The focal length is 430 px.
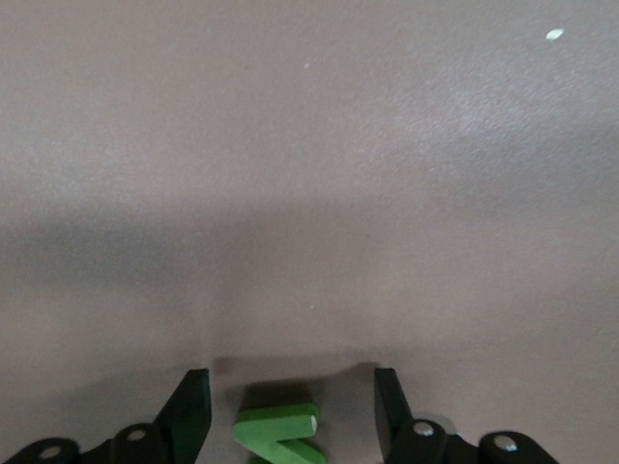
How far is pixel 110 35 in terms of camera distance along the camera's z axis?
5.93 inches

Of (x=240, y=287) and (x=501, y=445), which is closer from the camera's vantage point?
(x=501, y=445)

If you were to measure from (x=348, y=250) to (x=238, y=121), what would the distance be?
0.060 m

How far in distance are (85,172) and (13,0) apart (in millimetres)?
64

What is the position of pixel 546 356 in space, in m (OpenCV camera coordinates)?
(0.087, 0.046, 0.155)

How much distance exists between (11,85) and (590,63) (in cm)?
20.3

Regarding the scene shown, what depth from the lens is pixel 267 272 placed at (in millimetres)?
157

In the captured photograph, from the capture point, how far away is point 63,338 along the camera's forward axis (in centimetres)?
16.5

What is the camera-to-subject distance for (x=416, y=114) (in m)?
0.148

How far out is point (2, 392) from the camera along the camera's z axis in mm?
169

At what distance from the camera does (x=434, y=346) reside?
6.17 inches

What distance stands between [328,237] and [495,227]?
0.060 metres

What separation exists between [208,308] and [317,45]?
0.334ft

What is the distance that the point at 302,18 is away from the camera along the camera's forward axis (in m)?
0.146

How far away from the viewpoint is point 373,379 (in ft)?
0.523

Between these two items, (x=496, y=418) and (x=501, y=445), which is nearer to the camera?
(x=501, y=445)

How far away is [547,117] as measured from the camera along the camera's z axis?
5.73 inches

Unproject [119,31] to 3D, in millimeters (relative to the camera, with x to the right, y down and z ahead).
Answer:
(-67, -70, 150)

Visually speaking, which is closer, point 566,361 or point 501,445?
point 501,445

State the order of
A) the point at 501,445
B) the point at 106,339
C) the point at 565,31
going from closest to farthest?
1. the point at 501,445
2. the point at 565,31
3. the point at 106,339

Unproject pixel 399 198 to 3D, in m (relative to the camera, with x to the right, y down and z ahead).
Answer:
(0.032, -0.012, 0.151)

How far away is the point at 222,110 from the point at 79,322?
0.097 metres

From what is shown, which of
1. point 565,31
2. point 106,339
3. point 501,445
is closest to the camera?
point 501,445
